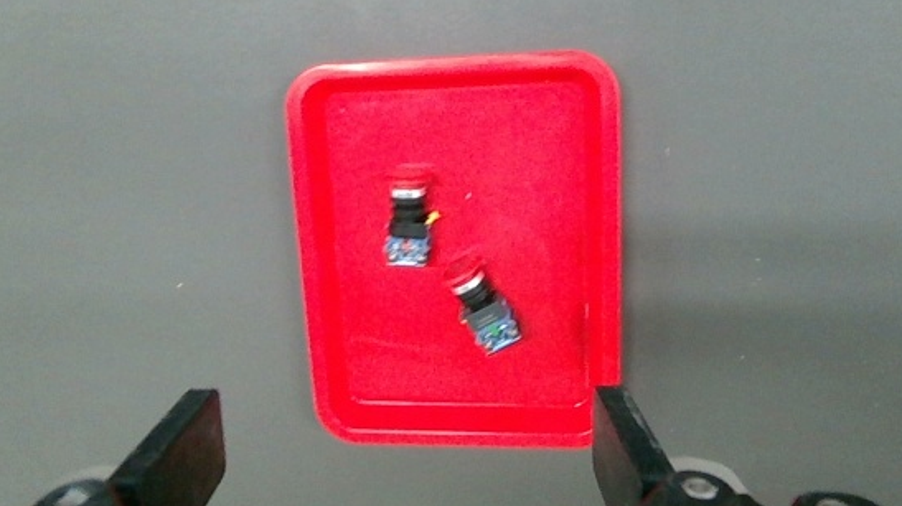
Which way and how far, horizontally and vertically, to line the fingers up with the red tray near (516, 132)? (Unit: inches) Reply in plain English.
About 2.5 in to the right and 3.0 in up.

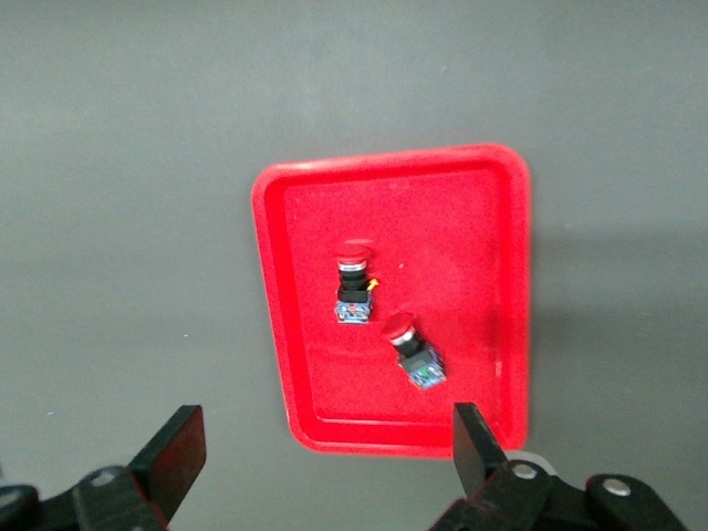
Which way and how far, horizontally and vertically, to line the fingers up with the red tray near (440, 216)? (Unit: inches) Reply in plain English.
About 3.7 in to the right and 3.6 in up.

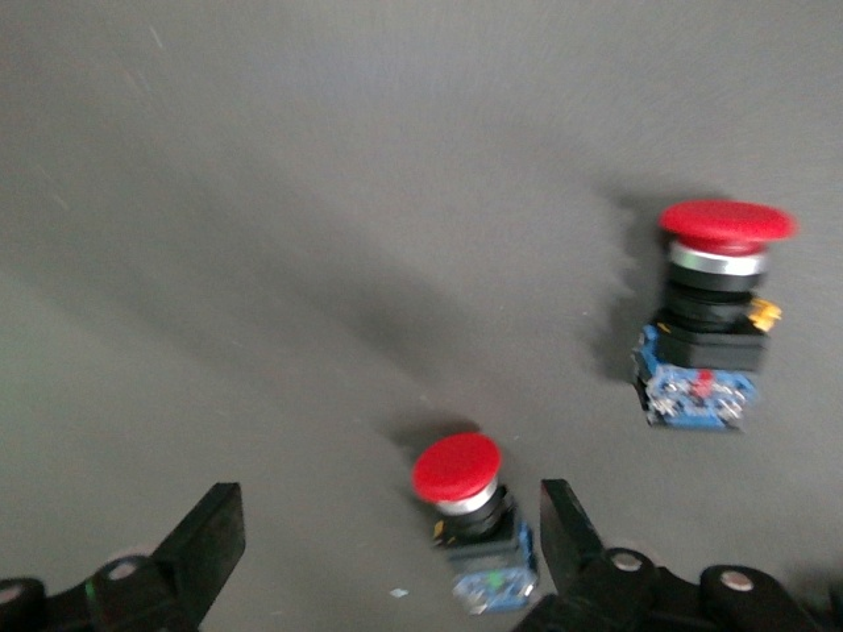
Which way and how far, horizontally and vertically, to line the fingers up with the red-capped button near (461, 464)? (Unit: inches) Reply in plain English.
About 1.0 in to the right and 0.0 in up.

